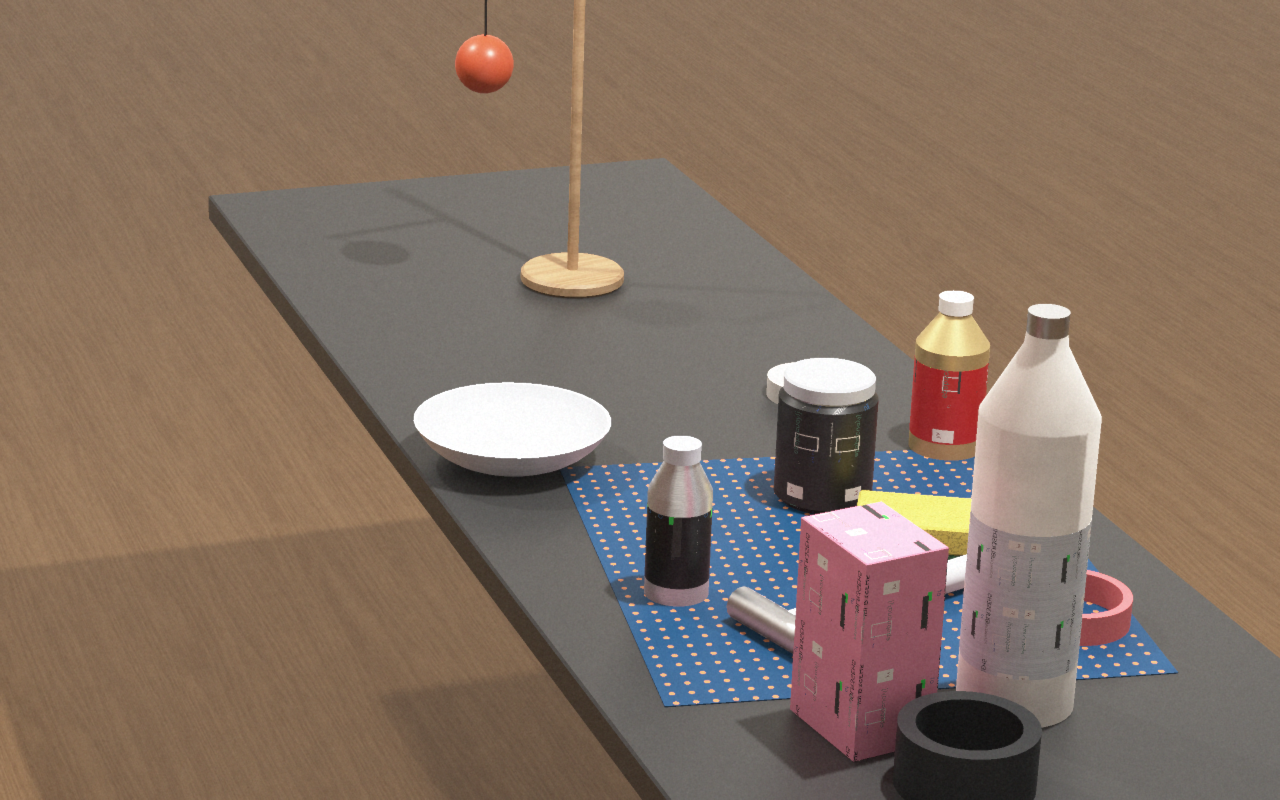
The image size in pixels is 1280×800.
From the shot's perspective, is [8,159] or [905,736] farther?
[8,159]

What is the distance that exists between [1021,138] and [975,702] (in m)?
3.841

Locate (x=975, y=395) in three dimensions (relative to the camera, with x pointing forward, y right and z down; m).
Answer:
(2.675, 0.296, -0.004)

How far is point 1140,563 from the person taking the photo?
2506 millimetres

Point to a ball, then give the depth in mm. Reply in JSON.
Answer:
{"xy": [484, 64], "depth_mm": 2922}

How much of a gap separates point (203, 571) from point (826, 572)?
1.950 m

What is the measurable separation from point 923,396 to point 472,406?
15.81 inches

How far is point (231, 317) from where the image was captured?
4.852 m

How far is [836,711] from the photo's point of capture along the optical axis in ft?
7.162

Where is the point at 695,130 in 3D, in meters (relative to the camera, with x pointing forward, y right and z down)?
(5.882, 0.108, -0.522)

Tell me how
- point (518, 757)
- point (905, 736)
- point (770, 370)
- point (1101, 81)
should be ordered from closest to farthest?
1. point (905, 736)
2. point (770, 370)
3. point (518, 757)
4. point (1101, 81)

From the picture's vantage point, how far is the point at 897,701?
2.173m

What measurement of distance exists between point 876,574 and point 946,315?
587mm

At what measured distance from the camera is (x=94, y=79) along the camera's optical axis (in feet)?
19.906

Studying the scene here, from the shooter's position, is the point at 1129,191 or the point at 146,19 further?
the point at 146,19

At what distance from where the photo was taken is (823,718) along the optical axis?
7.222 ft

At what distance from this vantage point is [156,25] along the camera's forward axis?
6.458m

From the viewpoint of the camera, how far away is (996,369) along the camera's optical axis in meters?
4.752

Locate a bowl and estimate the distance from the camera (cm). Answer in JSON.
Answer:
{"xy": [512, 427], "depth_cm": 271.0}
